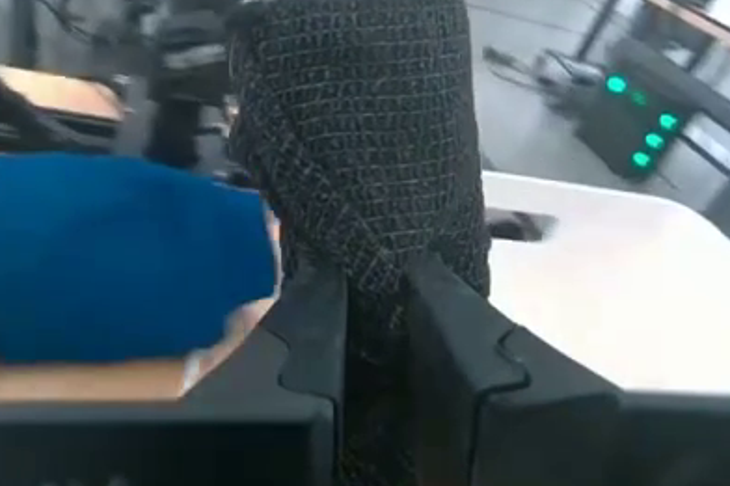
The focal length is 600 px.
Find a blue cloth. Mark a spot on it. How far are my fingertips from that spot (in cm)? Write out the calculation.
Where the fingertips would meet: pixel (365, 291), depth ≈ 10.9 cm
Blue cloth: pixel (77, 259), depth ≈ 43.0 cm
Forward = object depth - fingertip depth = 43.0 - 10.9 = 32.1 cm
Right of the fingertips ≈ -17.5 cm
Down from the fingertips ≈ 3.2 cm
Total distance = sqrt(forward^2 + right^2 + down^2) = sqrt(32.1^2 + (-17.5)^2 + 3.2^2) = 36.7 cm
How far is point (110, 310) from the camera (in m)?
0.441
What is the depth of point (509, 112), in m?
3.552
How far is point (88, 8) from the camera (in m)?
2.662
